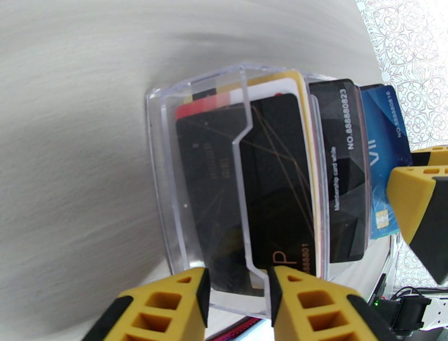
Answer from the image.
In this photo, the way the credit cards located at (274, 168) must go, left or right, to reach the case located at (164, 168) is left.
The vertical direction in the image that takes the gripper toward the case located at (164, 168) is up.
